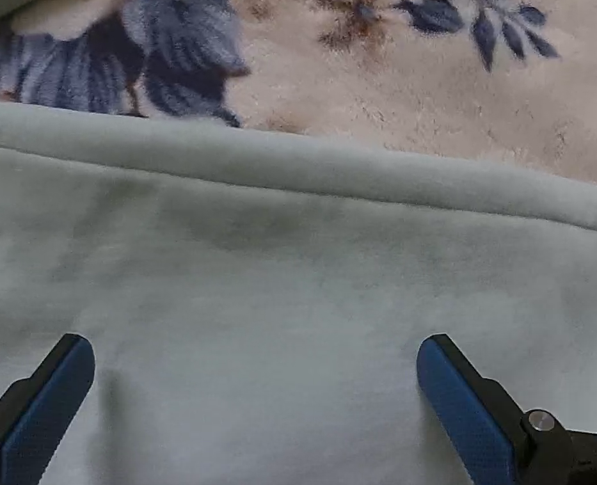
How far away does the surface at (x=388, y=45) sit from the point where this was shot (centimetres)? Just the number.

10.5

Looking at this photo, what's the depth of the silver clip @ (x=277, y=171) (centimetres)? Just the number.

Not in this picture

Point to the floral blanket, then give the depth in centimetres.

(x=379, y=61), 10.6 cm

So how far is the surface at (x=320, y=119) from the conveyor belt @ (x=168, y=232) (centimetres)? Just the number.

Conveyor belt not found

